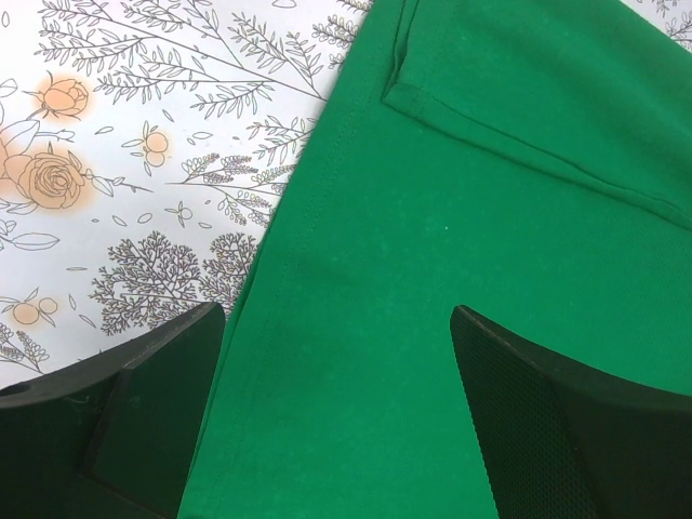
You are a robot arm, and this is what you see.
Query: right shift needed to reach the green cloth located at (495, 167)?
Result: yes
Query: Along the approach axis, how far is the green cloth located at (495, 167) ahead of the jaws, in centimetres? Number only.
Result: 10.9
